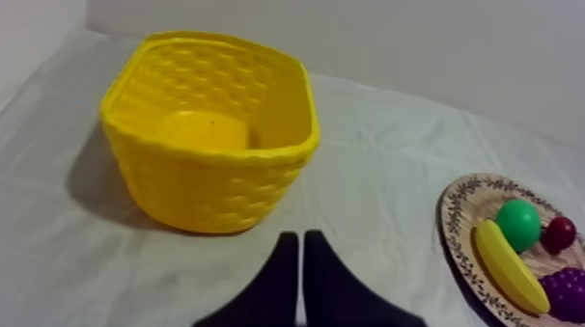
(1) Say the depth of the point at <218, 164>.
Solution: It's roughly 10.7in from the lens.
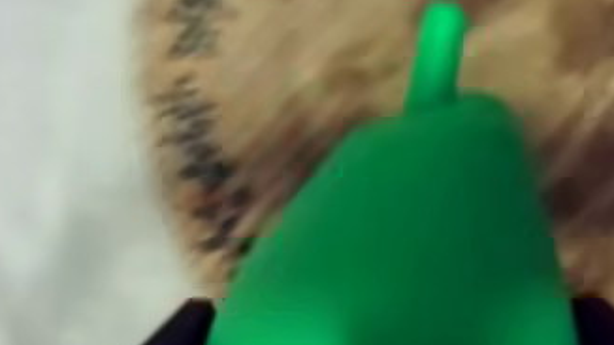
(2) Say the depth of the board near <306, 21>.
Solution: It's roughly 9.2in from the lens.
